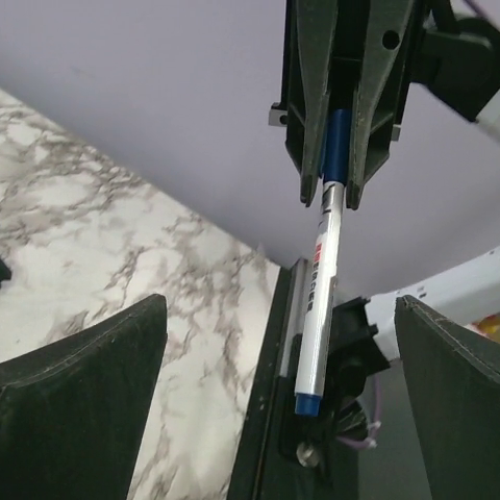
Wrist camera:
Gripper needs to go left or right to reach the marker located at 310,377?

Right

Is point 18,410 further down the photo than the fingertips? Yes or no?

Yes

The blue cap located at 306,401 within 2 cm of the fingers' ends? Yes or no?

No

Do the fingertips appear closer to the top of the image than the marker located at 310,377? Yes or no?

Yes

